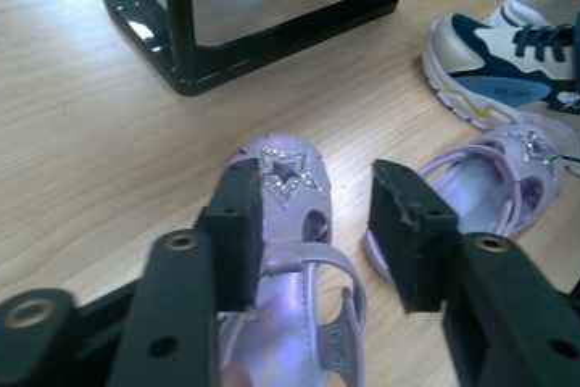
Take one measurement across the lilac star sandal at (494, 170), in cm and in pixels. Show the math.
True span ≈ 6.5 cm
Edge pixels: (474, 141), (531, 223)
Span in the image = √((531 − 474)² + (223 − 141)²) = 100 px
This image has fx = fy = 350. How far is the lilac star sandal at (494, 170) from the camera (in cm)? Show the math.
Distance = focal length × true span / span in the image = 350 × 6.5 / 100 = 22.8 cm
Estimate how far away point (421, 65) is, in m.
0.340
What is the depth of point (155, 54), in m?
0.269
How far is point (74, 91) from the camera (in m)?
0.252
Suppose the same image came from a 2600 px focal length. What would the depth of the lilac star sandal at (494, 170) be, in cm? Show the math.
Distance = focal length × true span / span in the image = 2600 × 6.5 / 100 = 169.0 cm
